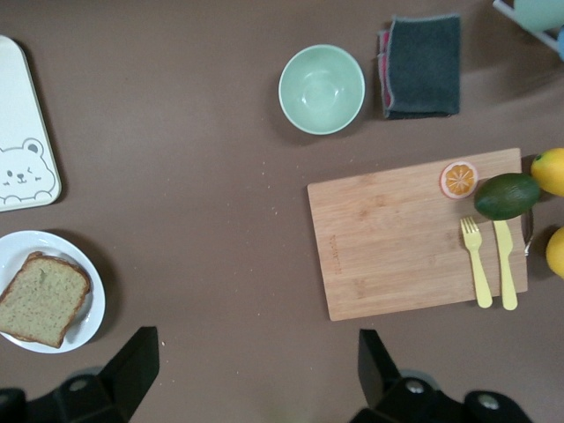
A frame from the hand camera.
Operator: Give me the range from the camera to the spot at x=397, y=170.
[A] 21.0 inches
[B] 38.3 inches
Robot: [A]
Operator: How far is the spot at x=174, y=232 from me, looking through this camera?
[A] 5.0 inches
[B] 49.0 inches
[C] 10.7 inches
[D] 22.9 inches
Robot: [D]
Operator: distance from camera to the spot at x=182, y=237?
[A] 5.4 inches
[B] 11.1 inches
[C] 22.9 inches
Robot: [C]
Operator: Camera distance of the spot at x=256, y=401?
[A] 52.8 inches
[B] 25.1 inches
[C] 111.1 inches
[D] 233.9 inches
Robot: [B]
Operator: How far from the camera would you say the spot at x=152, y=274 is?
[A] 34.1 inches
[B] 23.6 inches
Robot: [B]
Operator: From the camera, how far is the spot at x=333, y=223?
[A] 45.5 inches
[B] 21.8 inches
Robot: [B]
